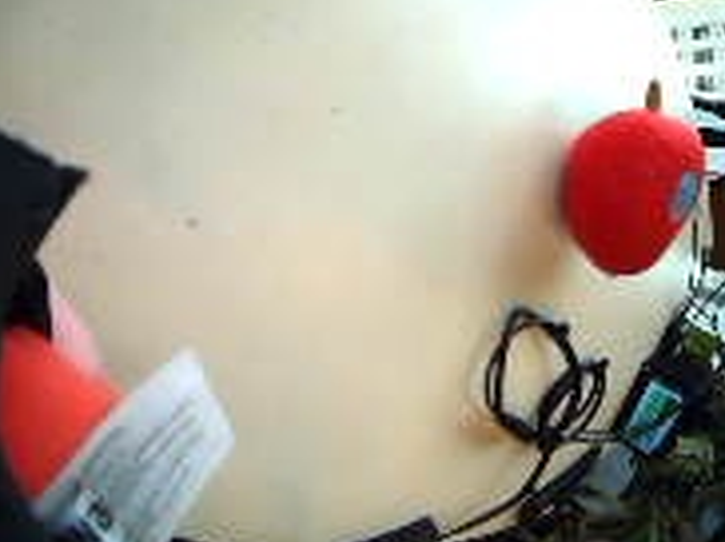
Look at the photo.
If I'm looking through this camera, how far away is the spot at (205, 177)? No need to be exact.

approximately 9 centimeters

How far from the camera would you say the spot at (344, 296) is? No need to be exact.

approximately 13 centimeters

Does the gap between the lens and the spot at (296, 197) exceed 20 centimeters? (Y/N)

N

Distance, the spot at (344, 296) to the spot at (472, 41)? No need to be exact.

approximately 12 centimeters

